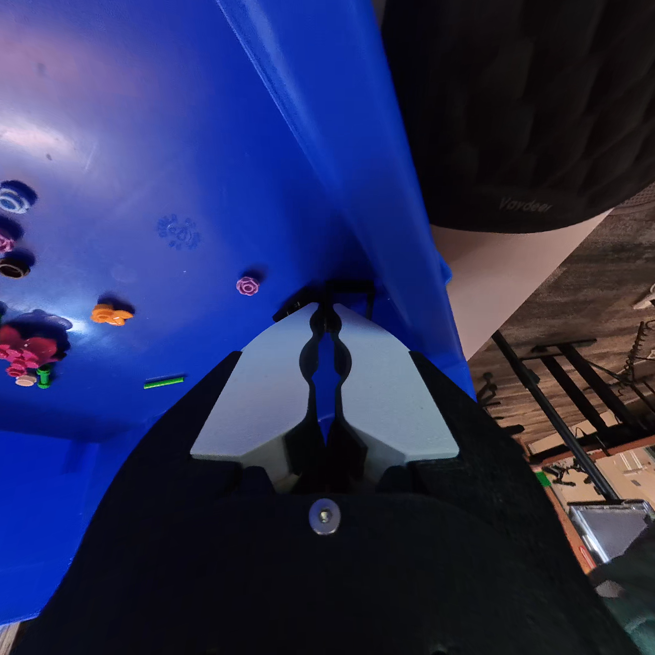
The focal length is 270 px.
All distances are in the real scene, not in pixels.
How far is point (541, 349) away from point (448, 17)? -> 249.0 cm.
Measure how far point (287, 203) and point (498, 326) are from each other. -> 18.5 cm.
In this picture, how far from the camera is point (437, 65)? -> 7.1 cm.
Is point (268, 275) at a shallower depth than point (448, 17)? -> No.
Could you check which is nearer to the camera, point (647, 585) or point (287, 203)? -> Point (287, 203).
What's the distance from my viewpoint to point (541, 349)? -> 200.8 cm.
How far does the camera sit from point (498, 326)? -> 20.8 cm.
